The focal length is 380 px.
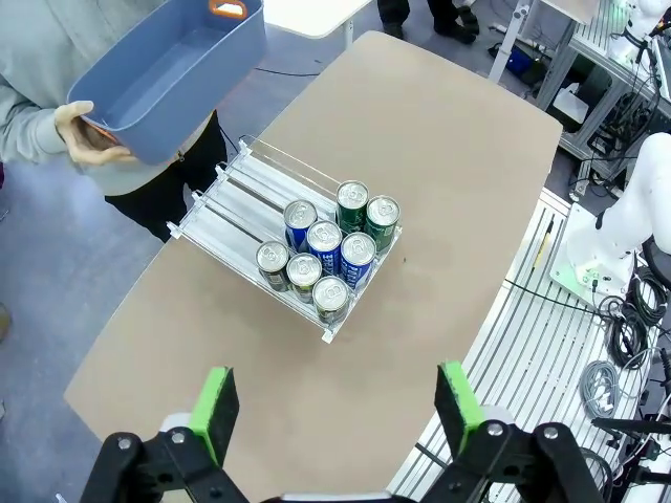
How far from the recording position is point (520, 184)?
75.5cm

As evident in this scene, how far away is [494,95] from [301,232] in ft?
2.124

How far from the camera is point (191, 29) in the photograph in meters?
0.551

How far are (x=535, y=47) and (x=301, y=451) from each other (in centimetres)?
286.9

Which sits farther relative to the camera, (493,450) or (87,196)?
(87,196)

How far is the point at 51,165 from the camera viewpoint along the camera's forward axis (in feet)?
6.076

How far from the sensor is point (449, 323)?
2.133 feet

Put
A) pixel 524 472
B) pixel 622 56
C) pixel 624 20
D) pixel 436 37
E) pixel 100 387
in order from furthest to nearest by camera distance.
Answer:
pixel 436 37 > pixel 624 20 > pixel 622 56 > pixel 100 387 > pixel 524 472

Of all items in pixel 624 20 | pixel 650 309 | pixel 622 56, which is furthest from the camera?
pixel 624 20

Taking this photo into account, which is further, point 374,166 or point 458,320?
point 374,166

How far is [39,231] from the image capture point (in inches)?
66.23

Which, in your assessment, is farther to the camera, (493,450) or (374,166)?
(374,166)

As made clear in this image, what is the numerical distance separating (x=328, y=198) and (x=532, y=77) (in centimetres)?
210.8

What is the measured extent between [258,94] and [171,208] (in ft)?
4.498

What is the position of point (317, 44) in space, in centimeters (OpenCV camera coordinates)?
(-12.8, -134.5, 216.9)

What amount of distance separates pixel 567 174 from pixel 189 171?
6.311 ft

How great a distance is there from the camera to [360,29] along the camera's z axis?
2.201m

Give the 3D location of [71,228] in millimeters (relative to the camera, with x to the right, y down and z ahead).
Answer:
(-1431, -136, 1686)

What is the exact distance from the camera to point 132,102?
0.510 m

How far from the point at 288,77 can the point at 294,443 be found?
203.1 centimetres

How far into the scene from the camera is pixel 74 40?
0.412 meters

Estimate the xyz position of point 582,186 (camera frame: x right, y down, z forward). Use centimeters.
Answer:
(131.9, -36.7, 171.3)

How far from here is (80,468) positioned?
4.073ft
